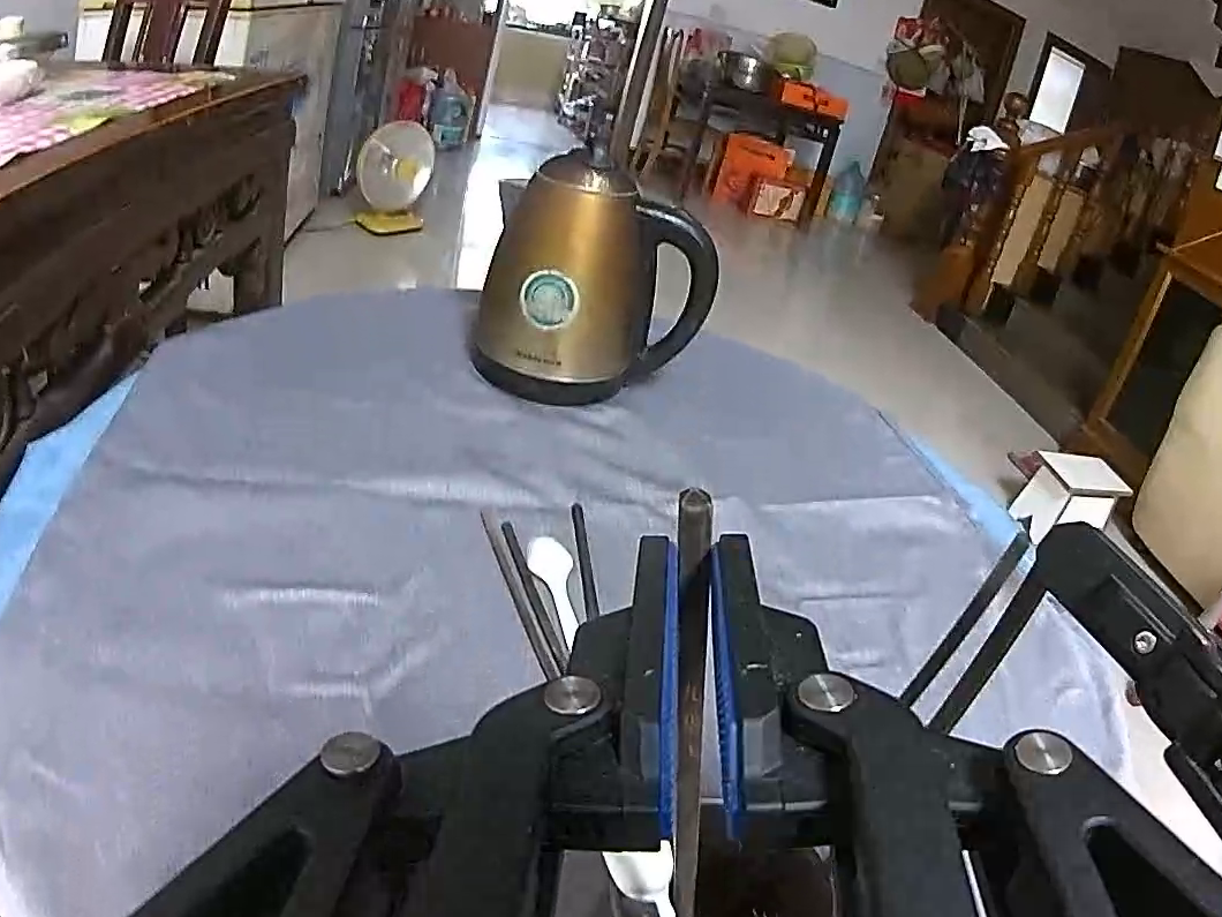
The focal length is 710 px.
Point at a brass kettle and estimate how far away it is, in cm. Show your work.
Pixel: (571, 283)
Endpoints: (514, 393), (654, 201)
Size in the image = √((654 - 514)² + (393 - 201)²) = 238 px
Physical size ≈ 21.2 cm
Depth = focal length · physical size / size in the image = 710 · 21.2 / 238 = 63.2 cm
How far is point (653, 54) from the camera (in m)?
4.404
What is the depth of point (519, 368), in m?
0.620
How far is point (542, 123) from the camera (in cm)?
470.0
